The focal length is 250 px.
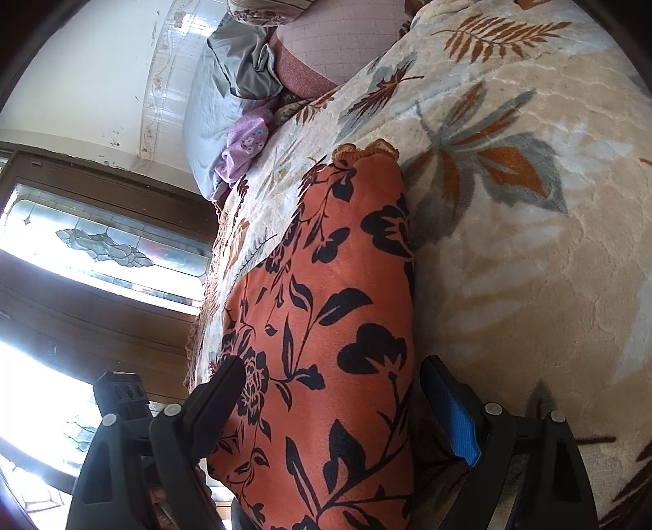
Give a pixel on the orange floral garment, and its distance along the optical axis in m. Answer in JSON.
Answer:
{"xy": [334, 305], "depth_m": 0.122}

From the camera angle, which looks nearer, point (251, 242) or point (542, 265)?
point (542, 265)

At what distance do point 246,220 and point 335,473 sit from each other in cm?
52.9

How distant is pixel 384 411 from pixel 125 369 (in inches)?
44.65

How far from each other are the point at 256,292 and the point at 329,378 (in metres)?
0.158

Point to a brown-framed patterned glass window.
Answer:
(102, 244)

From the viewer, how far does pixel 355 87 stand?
1.012 ft

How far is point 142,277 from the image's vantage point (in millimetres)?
884

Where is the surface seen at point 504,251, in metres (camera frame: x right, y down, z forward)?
(0.091, -0.018, 0.107)

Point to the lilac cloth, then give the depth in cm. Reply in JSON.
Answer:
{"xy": [244, 143], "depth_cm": 48.2}

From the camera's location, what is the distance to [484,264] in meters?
0.115

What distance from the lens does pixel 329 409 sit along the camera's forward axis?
0.098 meters

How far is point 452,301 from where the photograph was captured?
12.6cm

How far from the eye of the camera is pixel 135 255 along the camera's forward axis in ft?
2.862

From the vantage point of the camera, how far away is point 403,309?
11.2 centimetres

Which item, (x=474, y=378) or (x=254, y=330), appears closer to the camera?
(x=474, y=378)

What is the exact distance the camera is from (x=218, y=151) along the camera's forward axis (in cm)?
59.4

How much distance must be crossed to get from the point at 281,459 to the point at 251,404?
7.0 cm

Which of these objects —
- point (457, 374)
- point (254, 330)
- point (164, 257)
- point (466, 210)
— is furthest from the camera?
point (164, 257)

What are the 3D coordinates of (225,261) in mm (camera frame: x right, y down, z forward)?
(-270, -64, 604)
